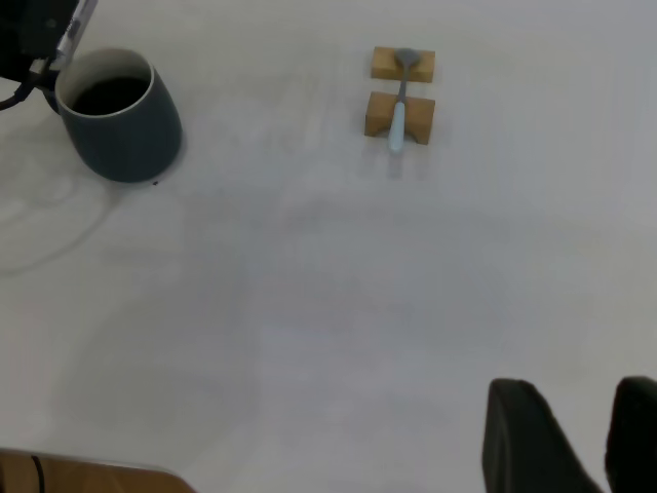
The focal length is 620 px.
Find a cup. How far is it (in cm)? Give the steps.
Location: (121, 130)
Endpoints: (72, 139), (168, 91)
Size in the image = √((168 - 72)² + (139 - 91)²) = 107 px
Physical size ≈ 8.6 cm
Distance from the camera = focal length × physical size / size in the image = 620 × 8.6 / 107 = 49.8 cm
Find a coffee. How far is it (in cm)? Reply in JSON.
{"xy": [110, 97], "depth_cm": 54.0}
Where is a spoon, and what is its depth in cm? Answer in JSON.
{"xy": [407, 57], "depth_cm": 60.5}
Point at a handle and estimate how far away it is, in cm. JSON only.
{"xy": [395, 138], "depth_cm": 54.3}
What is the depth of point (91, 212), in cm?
53.6
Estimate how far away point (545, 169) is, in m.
0.56
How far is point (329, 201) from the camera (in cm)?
54.2
